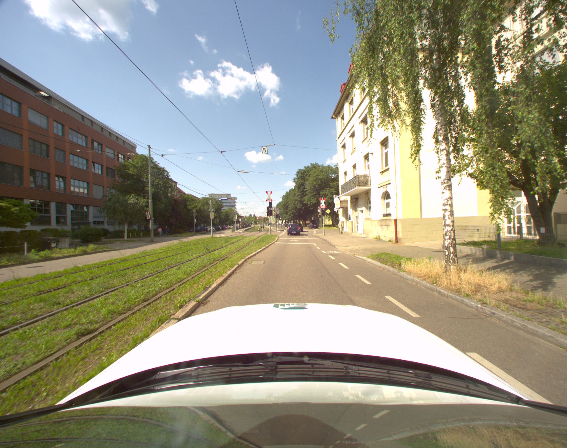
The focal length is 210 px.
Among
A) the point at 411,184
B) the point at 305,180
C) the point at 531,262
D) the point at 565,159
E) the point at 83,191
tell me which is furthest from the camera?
the point at 305,180

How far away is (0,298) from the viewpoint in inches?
184

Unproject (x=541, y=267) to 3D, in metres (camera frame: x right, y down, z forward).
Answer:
(6.99, 1.22, 5.83)

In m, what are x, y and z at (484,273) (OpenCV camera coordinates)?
(4.56, 1.16, 4.91)

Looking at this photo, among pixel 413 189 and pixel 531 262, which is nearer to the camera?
pixel 531 262

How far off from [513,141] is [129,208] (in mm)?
29492

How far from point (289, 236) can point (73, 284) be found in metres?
19.7

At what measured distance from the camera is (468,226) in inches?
526

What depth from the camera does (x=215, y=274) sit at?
19.9ft

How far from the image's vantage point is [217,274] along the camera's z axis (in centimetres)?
590

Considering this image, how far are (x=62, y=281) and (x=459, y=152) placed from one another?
35.0ft

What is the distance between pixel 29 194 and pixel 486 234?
50.6 meters

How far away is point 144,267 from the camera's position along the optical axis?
7.83 m

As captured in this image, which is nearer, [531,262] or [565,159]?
[531,262]

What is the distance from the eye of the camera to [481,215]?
13377mm

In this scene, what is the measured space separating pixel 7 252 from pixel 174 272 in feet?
52.2

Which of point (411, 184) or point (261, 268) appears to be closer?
point (261, 268)

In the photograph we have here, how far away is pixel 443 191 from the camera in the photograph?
526 centimetres

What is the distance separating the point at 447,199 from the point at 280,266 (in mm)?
5180

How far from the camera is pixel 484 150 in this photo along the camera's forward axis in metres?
3.94

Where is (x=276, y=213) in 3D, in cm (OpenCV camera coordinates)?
(-209, -178, 4156)

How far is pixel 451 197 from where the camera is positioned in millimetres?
5254

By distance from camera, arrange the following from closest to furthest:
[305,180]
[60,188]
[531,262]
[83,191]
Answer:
1. [531,262]
2. [60,188]
3. [83,191]
4. [305,180]
